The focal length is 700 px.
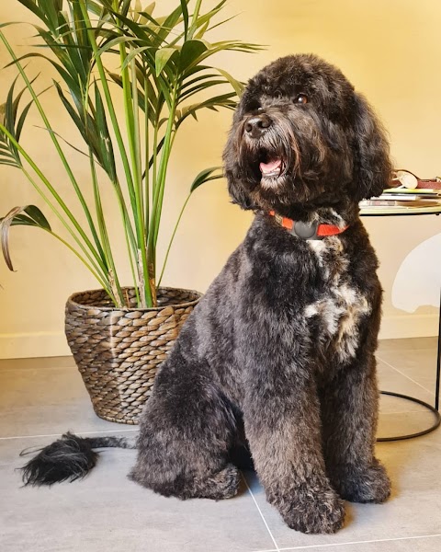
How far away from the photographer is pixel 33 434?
235cm

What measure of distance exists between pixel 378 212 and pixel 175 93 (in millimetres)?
753

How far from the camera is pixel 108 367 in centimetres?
235

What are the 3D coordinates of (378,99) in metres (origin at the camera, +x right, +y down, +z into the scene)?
(0.75, -0.83, 3.30)

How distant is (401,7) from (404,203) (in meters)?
1.42

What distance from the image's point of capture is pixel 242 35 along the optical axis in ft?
10.3

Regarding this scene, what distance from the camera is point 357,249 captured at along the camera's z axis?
1.67m

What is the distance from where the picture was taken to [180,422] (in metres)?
1.79

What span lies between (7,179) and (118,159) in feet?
1.61

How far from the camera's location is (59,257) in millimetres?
3162

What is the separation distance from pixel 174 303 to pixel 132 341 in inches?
13.2

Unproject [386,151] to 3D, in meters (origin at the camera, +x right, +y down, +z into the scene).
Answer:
(0.37, -0.28, 1.58)

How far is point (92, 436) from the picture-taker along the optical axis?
2324mm

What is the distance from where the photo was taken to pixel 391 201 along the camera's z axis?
226 cm

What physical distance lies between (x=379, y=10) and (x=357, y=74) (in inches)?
11.9

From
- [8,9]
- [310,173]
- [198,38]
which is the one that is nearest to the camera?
[310,173]

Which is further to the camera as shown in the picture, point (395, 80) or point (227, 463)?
point (395, 80)

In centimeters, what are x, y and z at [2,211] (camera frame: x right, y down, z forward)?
(-97, -29, 310)

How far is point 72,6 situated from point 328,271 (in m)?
1.31

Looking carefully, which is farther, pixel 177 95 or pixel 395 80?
pixel 395 80

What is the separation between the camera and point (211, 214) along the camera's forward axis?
10.6ft

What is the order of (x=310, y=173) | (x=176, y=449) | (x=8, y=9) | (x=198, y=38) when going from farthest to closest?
(x=8, y=9)
(x=198, y=38)
(x=176, y=449)
(x=310, y=173)

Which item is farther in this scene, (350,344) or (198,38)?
(198,38)
